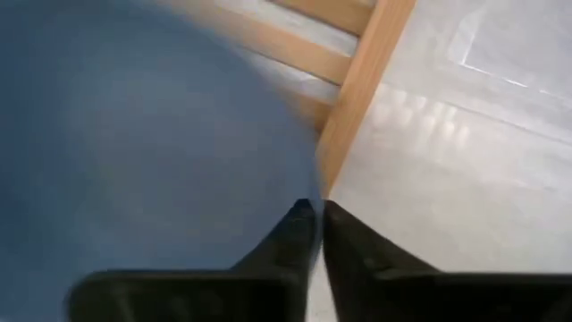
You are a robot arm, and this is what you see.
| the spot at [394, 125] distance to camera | 16 cm |
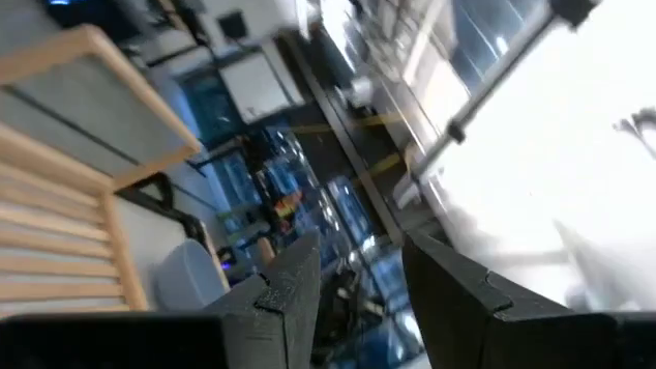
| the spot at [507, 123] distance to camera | 235 cm |
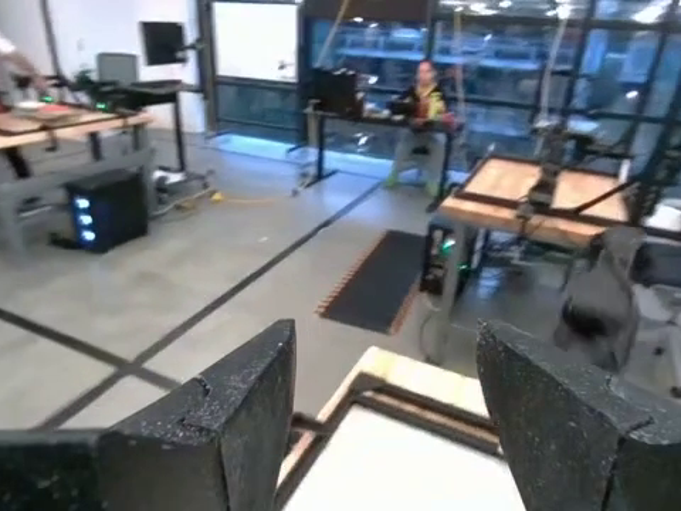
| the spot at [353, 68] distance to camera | 528 cm |
